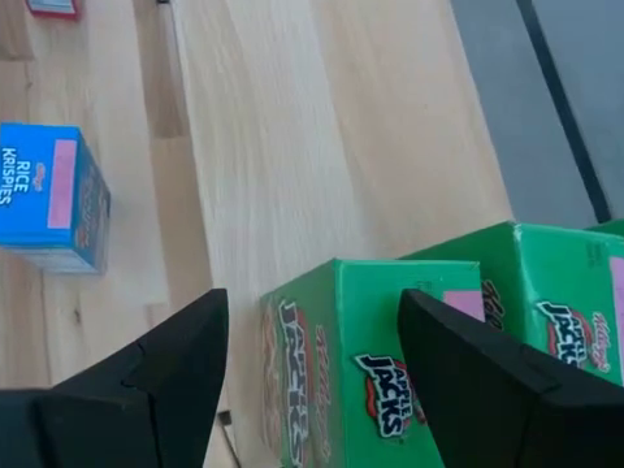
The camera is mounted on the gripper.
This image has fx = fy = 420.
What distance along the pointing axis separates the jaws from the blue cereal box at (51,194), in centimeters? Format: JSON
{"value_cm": 13.4}
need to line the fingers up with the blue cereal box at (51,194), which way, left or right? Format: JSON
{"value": "left"}
